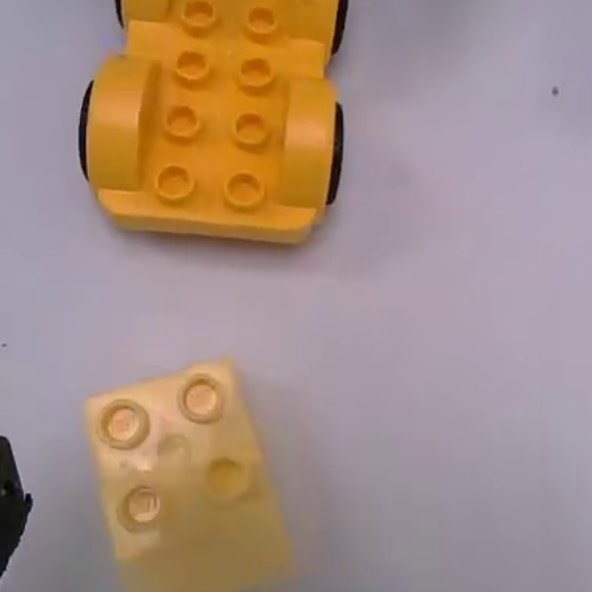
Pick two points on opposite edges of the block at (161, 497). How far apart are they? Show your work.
Physical span ≈ 3.1 cm
Edges: (105, 514), (265, 468)
Apparent span = √((265 − 105)² + (514 − 468)²) = 166 px
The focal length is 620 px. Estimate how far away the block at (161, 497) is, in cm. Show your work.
Depth = focal length × physical span / apparent span = 620 × 3.1 / 166 = 11.6 cm
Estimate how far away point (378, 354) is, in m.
0.154
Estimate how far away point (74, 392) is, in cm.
14.2
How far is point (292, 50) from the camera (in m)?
0.158
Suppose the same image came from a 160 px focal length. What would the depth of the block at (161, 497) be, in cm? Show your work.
Depth = focal length × physical span / apparent span = 160 × 3.1 / 166 = 3.0 cm
